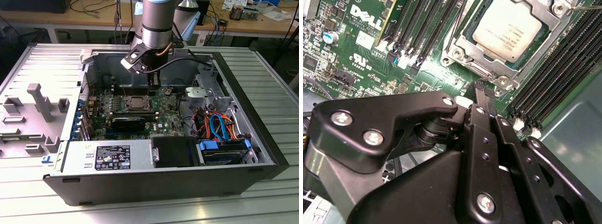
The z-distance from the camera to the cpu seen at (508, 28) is 16.5cm.
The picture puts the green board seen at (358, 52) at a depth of 19.3cm.
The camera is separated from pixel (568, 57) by 17.8cm.
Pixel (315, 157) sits 7.2cm from the camera.
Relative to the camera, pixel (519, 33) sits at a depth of 16.6cm.
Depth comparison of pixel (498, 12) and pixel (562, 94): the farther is pixel (562, 94).
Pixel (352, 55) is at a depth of 19.4cm.
